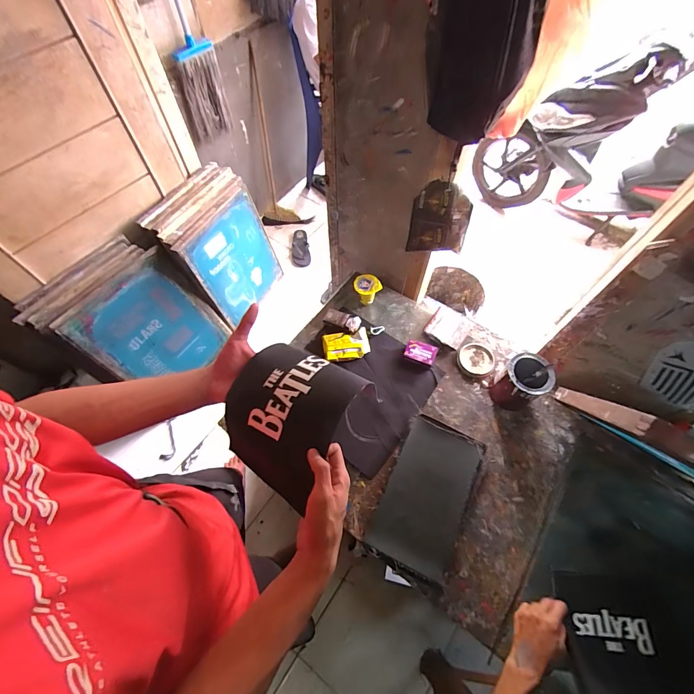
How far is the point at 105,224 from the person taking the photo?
4.410ft

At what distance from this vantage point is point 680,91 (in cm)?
145.8

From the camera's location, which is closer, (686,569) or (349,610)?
(686,569)

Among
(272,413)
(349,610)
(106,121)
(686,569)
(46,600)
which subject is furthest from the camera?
(349,610)

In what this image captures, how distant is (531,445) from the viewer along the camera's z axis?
894 millimetres

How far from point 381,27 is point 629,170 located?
193.9 centimetres

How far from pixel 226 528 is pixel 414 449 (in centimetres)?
49.3

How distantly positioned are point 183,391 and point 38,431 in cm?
22.2

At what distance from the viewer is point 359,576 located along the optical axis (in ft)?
4.564

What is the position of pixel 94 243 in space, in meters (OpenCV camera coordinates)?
(-0.978, -0.402, 1.345)

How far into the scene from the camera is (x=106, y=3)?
980 millimetres

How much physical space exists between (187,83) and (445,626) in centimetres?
222.4

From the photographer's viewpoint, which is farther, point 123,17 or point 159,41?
point 159,41

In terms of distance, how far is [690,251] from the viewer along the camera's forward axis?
0.598 m

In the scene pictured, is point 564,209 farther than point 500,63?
Yes

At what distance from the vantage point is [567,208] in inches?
79.52

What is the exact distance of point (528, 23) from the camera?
0.449 m

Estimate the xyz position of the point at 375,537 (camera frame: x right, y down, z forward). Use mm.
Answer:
(64, 425, 780)

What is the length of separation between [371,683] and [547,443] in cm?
99.5

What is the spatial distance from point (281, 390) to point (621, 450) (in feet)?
2.964

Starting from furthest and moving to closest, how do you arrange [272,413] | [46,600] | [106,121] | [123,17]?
[106,121]
[123,17]
[272,413]
[46,600]

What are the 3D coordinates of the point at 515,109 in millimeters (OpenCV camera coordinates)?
(293, -415, 608)

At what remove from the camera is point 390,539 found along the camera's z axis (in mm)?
783
